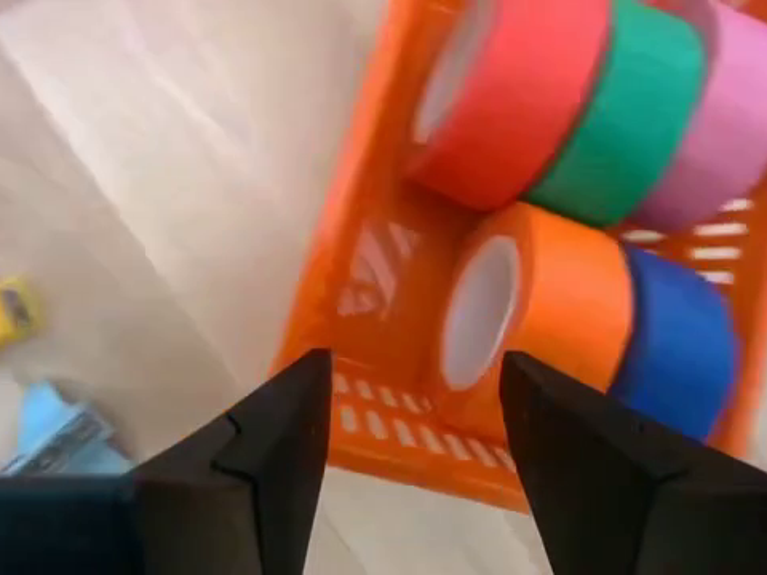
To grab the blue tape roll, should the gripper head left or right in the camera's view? Right
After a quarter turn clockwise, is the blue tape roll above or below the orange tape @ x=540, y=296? Below
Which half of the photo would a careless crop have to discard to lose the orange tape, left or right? Right
